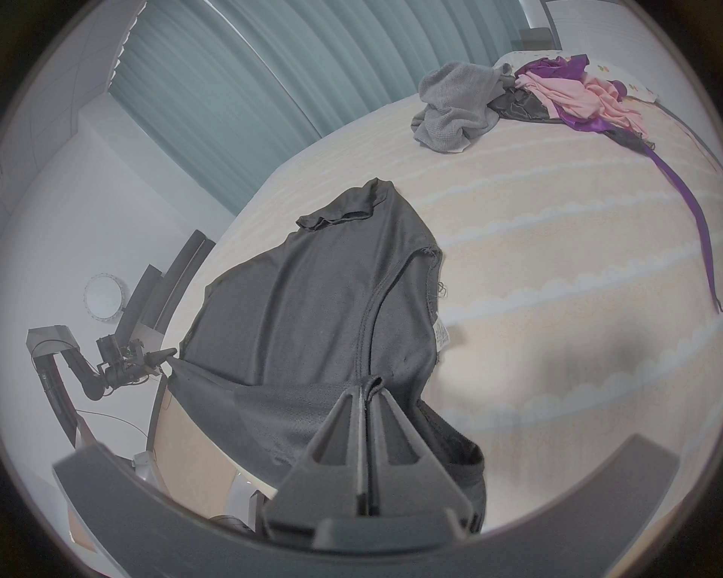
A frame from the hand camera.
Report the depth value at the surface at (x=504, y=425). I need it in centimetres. 8.6 centimeters
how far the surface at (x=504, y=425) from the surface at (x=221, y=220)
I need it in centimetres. 288.4 centimeters
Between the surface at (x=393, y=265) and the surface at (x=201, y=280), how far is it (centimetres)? 80.9 centimeters
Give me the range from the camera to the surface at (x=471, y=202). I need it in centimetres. 18.6 centimeters
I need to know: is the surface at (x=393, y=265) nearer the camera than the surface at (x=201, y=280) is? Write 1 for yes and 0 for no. 1
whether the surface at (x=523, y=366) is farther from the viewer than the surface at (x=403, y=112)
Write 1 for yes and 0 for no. 0
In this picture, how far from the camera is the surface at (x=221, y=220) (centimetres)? 207.4 centimeters
